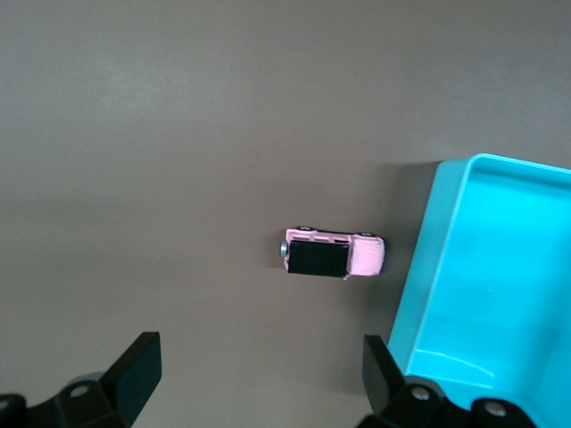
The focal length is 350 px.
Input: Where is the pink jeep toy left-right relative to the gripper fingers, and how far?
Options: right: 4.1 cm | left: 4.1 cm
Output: right: 4.1 cm
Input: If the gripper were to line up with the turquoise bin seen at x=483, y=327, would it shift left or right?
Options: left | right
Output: right
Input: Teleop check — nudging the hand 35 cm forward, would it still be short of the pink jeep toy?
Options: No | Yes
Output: No
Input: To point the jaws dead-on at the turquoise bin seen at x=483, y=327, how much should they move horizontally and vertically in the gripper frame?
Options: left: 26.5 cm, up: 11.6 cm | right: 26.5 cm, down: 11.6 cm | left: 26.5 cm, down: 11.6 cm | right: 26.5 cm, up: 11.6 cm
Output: right: 26.5 cm, down: 11.6 cm
